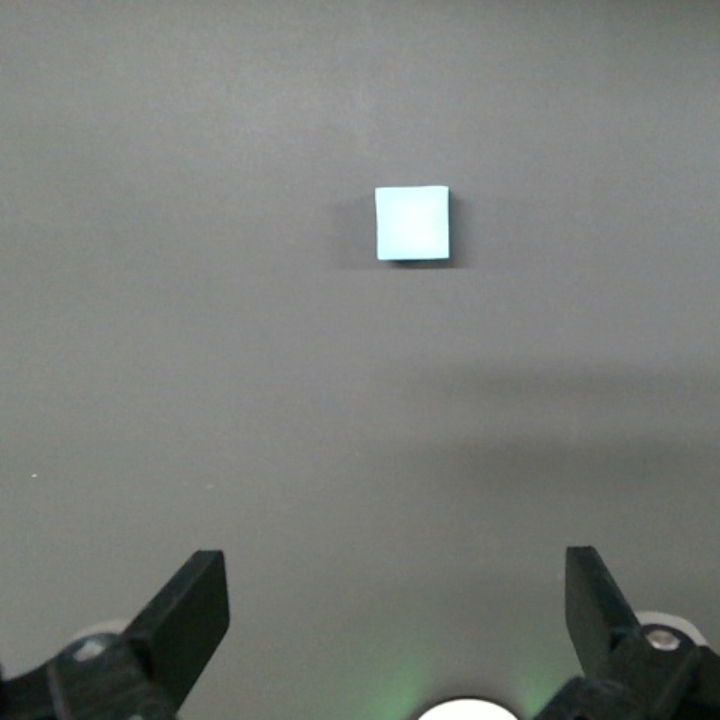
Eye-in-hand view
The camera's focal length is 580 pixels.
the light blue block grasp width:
5.9 centimeters.
